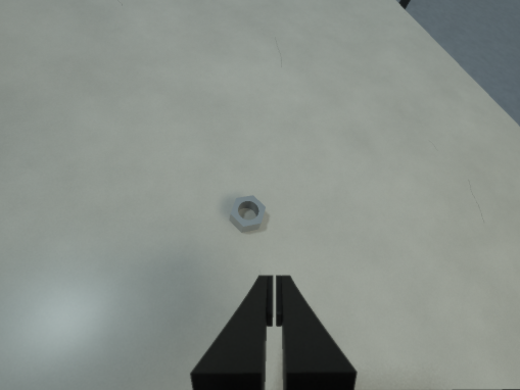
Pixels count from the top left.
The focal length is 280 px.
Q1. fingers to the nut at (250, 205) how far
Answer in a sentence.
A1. I estimate 7.2 centimetres.

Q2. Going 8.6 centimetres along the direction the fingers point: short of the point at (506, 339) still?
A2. No.

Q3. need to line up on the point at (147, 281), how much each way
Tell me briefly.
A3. 6.7 centimetres left and 2.5 centimetres down, roughly.

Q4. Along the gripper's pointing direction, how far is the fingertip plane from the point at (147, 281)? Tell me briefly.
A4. Roughly 2.9 centimetres ahead of the tips.

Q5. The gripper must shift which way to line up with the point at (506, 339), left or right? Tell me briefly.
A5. Hmm, right.

